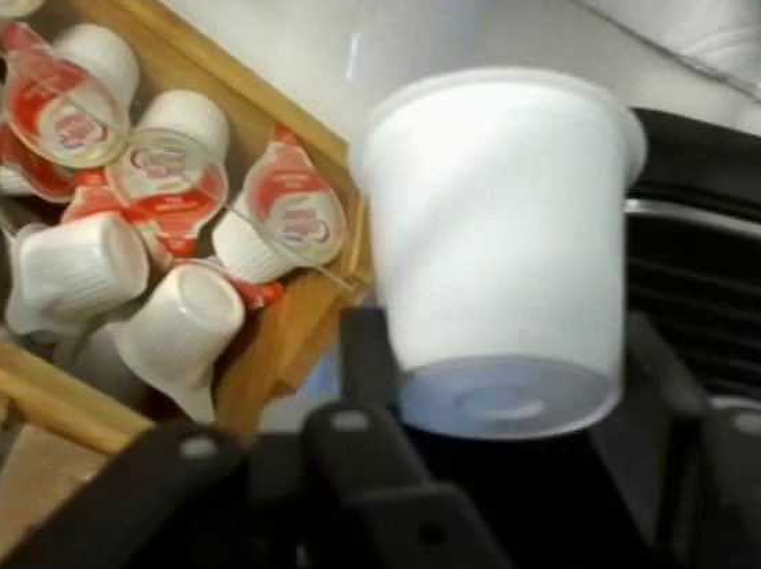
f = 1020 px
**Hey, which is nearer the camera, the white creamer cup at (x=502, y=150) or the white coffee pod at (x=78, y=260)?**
the white creamer cup

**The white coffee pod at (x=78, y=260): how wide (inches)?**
1.5 inches

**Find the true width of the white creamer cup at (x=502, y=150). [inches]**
1.5 inches

